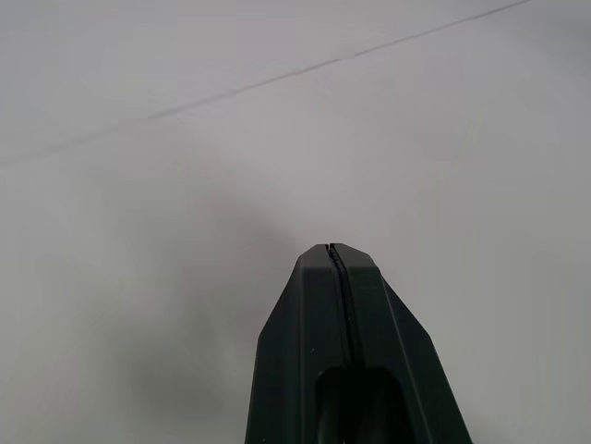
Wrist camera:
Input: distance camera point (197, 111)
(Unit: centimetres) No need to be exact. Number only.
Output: 21
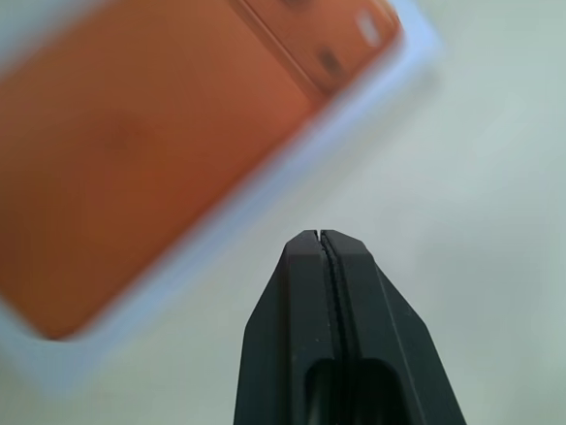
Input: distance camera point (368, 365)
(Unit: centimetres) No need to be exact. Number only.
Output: 6
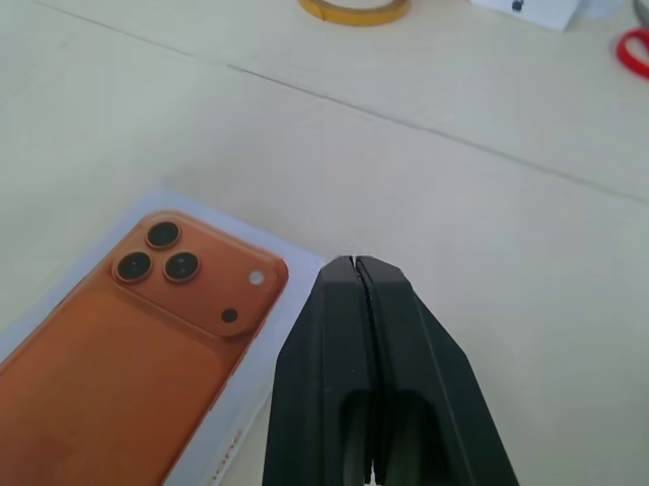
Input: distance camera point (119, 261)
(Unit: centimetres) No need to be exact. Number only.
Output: 19
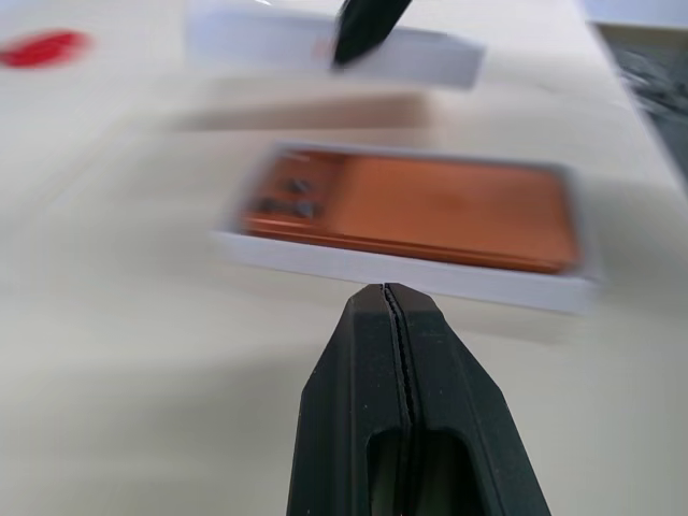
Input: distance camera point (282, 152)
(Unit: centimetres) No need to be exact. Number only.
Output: 26
